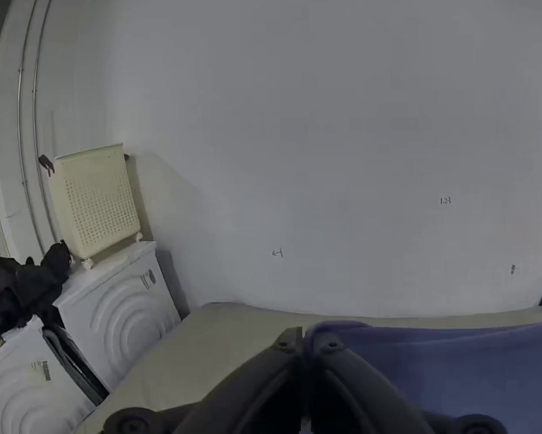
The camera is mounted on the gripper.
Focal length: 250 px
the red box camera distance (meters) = Not in view.
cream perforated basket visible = Yes.
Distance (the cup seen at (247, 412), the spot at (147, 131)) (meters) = Not visible.
